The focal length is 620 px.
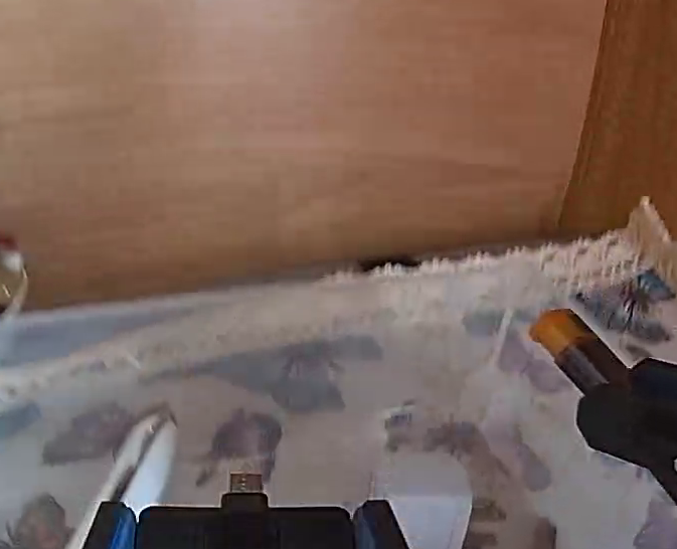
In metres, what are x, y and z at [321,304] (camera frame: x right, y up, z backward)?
(-0.009, -0.016, -0.328)

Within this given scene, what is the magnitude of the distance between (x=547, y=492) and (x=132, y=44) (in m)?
0.295

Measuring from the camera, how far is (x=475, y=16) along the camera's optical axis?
1.240 feet

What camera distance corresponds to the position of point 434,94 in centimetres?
39.5

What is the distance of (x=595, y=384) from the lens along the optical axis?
16.7cm

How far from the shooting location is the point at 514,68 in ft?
1.350

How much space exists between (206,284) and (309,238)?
0.074 meters

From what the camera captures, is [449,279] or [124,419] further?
[449,279]

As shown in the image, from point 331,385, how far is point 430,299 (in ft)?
0.315

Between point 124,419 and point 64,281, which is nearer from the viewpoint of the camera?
point 124,419

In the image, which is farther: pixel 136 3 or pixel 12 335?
pixel 136 3

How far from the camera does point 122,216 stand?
33.7 cm

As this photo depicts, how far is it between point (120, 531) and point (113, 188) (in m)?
0.262

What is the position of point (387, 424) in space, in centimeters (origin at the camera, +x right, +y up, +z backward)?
(2.3, -6.7, -27.3)

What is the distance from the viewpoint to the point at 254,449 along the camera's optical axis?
0.817ft

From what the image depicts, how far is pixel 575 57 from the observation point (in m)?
0.429

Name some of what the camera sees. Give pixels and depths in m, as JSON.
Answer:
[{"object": "small black dongle", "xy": [244, 542], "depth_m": 0.111}]

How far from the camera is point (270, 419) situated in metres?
0.266
